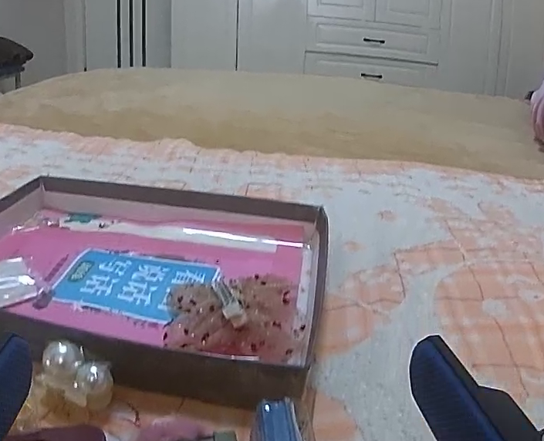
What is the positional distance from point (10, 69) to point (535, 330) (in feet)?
8.400

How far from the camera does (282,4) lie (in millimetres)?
2531

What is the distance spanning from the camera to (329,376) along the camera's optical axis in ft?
0.940

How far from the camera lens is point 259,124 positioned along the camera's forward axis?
2.956 ft

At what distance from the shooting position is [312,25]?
2570 mm

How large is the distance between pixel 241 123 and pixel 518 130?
797mm

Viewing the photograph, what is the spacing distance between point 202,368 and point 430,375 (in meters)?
0.170

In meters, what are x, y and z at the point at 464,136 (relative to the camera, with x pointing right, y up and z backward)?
(0.432, 0.182, -0.988)

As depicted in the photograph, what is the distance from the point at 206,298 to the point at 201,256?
0.330ft

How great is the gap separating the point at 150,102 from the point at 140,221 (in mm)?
686

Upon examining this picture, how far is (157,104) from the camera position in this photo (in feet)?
3.456

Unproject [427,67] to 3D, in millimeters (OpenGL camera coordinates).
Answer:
(936, 890, -2597)

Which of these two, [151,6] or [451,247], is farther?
[151,6]

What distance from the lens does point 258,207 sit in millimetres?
452

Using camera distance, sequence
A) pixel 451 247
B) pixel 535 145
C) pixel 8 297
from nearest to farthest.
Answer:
pixel 8 297 < pixel 451 247 < pixel 535 145

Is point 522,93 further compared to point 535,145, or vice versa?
point 522,93

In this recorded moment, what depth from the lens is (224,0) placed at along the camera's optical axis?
2541 mm

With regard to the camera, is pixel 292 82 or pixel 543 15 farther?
pixel 543 15

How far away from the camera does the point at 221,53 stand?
8.757ft

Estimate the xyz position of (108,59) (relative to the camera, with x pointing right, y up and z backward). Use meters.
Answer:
(-1.203, 1.206, -3.248)

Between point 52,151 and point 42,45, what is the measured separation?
2.759 m

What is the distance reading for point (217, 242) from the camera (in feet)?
1.437

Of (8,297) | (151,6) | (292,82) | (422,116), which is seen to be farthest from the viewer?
(151,6)
